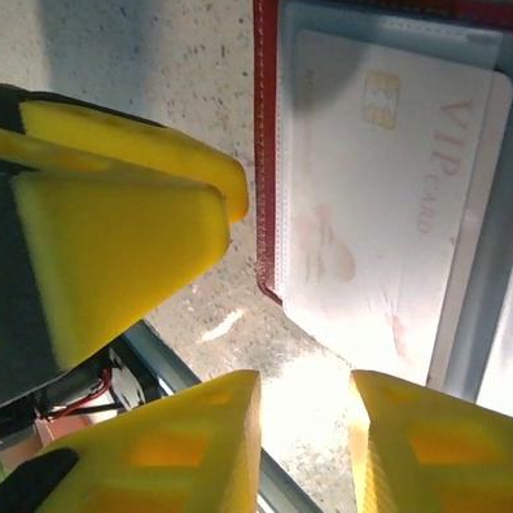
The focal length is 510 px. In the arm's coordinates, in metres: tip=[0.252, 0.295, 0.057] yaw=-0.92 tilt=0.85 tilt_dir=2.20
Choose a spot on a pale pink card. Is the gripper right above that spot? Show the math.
Pale pink card: at (386, 189)
Going straight down, the gripper lands at: (427, 312)
Gap right in the image: about -0.013 m
Gap up in the image: about 0.026 m
Image right, in the arm's axes = (cos(yaw), sin(yaw)) = (cos(-0.92), sin(-0.92)) = (0.606, -0.796)
Image up, in the arm's axes = (-sin(yaw), cos(yaw)) = (0.796, 0.606)
Move = gap right * image right + gap up * image up = -0.013 * (0.606, -0.796) + 0.026 * (0.796, 0.606) = (0.013, 0.026) m
Goal = tip + move = (0.252, 0.295) + (0.013, 0.026) = (0.265, 0.321) m
Length of the move = sqrt(0.013^2 + 0.026^2) = 0.029 m
Lined up (within 0.02 m)? 0.029 >= 0.02, so no
